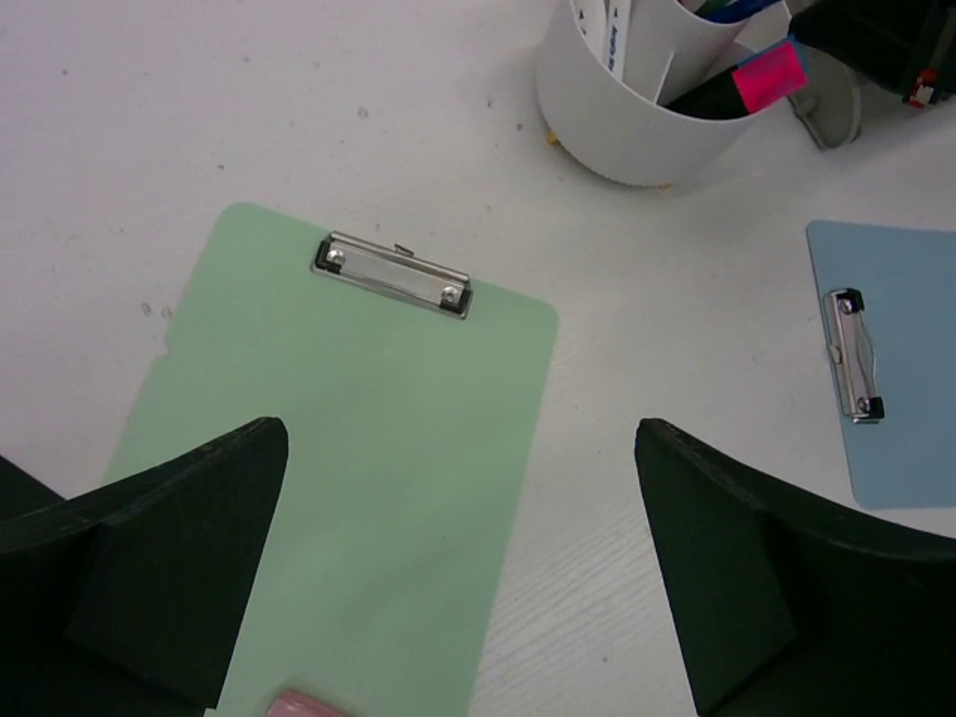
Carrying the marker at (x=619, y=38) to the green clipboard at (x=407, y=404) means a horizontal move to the left in the frame.
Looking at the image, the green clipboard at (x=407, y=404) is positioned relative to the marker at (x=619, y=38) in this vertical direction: down.
